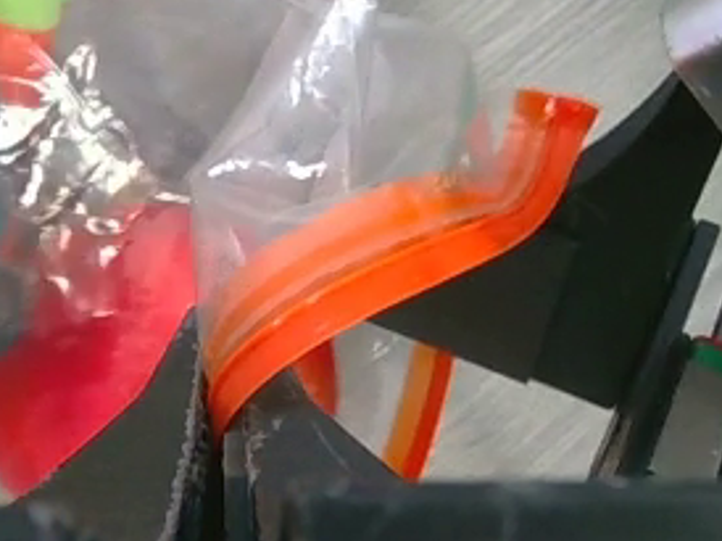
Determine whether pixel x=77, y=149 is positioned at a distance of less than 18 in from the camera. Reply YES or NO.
YES.

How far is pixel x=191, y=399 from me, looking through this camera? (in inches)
4.3 in.

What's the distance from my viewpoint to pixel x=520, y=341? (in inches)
9.4 in.

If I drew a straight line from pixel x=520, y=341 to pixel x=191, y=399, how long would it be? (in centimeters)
13.9 cm.

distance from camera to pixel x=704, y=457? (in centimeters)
14.6 cm.

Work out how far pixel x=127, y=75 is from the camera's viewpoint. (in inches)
9.6 in.

